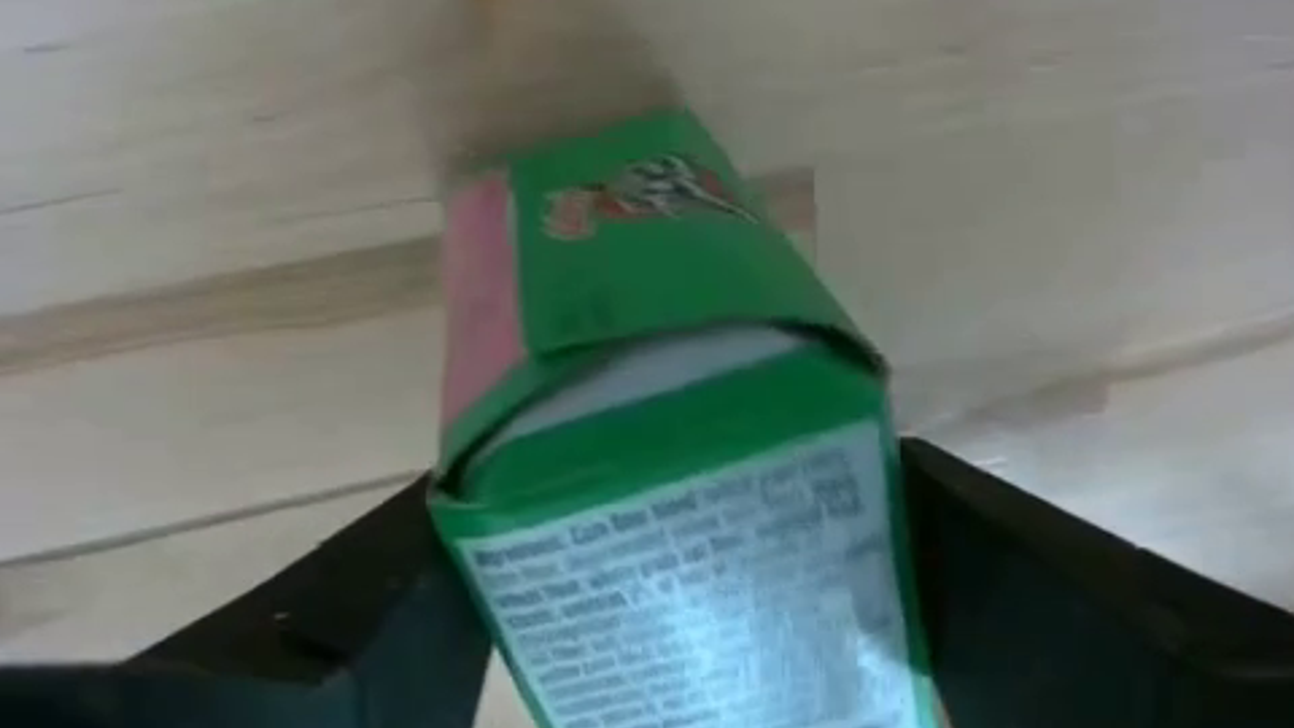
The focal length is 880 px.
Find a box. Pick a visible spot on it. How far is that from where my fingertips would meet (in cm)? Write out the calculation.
Where the fingertips would meet: at (723, 487), depth ≈ 10.9 cm
Box: at (669, 516), depth ≈ 7.6 cm
Forward = object depth − fingertip depth = 7.6 − 10.9 = -3.3 cm
Right of the fingertips ≈ -0.8 cm
Down from the fingertips ≈ -0.3 cm
Total distance = √(forward² + right² + down²) = √((-3.3)² + (-0.8)² + (-0.3)²) = 3.4 cm
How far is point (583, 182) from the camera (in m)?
0.114
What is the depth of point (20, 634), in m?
0.162
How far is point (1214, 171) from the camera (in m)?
0.165
